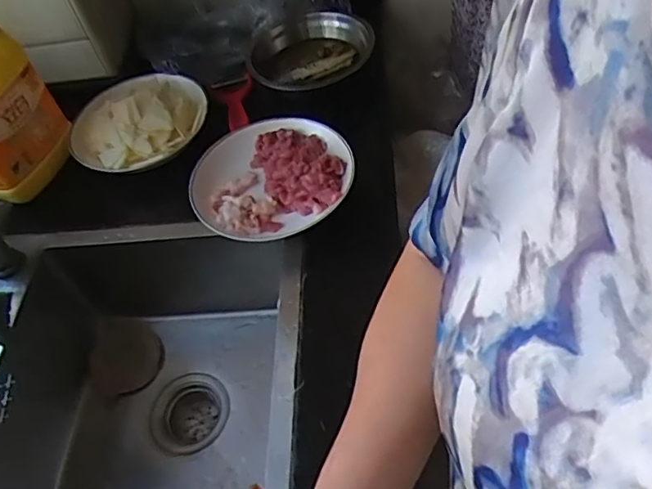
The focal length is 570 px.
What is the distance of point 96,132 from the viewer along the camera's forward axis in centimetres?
77.7

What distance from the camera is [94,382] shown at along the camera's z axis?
763mm

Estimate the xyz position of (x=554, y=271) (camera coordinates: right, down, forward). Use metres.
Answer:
(0.099, 0.012, 0.250)

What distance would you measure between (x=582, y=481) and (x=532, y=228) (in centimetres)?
11.0

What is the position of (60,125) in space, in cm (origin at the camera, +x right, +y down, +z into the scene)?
(-37.9, -17.0, 80.1)

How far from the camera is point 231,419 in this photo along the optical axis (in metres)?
0.740

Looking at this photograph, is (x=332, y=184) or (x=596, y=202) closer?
(x=596, y=202)

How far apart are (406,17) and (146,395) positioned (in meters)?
0.753

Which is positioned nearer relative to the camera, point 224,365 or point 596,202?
point 596,202

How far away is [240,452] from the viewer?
27.84 inches

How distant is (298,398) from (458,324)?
0.932 ft

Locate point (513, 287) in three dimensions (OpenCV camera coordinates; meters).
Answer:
(0.089, 0.020, 0.274)

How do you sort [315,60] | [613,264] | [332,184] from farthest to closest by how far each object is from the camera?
[315,60] > [332,184] > [613,264]

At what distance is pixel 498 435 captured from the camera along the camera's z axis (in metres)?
0.271

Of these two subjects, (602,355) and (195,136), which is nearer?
(602,355)

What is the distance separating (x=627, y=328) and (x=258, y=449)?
56.5cm

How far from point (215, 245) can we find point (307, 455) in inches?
12.03

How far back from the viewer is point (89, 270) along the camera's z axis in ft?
2.466

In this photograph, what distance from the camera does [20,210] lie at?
737 mm

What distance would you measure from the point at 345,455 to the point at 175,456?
16.54 inches

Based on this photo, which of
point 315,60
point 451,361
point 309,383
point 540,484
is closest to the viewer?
point 540,484

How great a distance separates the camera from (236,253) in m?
0.725

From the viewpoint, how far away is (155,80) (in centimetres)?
83.0
